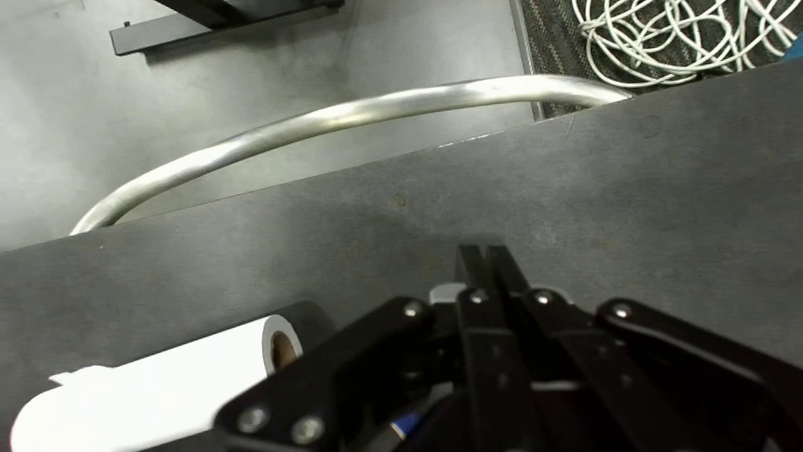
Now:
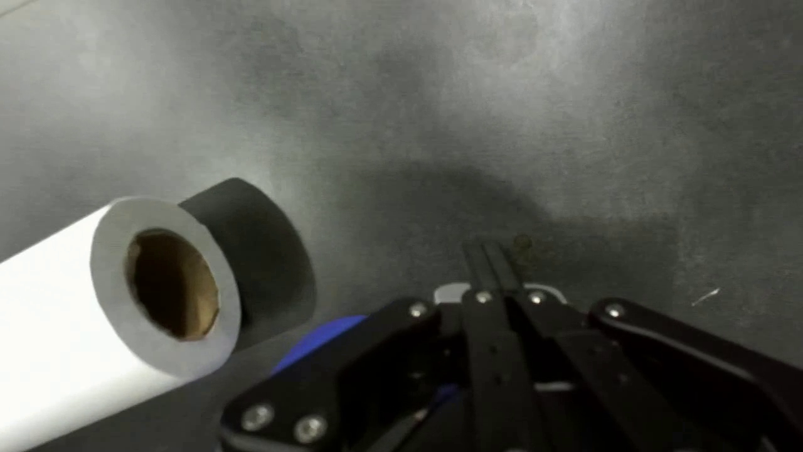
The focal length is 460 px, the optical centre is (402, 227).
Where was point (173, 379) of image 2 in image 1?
hidden
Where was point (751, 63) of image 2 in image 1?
[548, 281]
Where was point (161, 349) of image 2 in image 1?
hidden
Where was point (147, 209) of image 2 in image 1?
[269, 322]
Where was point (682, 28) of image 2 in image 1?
[520, 262]
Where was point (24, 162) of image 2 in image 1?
[189, 280]
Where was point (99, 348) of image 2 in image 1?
hidden
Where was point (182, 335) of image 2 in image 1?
hidden
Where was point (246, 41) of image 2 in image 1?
[320, 237]
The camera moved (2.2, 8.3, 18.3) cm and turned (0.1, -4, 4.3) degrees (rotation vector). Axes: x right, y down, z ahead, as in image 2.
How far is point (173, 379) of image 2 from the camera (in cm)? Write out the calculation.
In image 1: hidden, so can't triangulate
Estimated depth ≈ 14.5 cm
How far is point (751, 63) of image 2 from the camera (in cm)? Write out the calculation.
In image 1: (548, 281)
Lens distortion: small
Corrected for the turn = (548, 281) rotated by (-0.1, 4, -4.3) degrees = (588, 271)
Shift in y = 271 − 63 = 208 px
Pixels from centre = 271 − 227 = 44 px
Depth = (focal length × move down − pixels from centre × move ahead) ÷ shift = (460 × 8.3 − 44 × 18.3) ÷ 208 = (3818 − 805.2) ÷ 208 = 3012.8 ÷ 208 = 14.5 cm
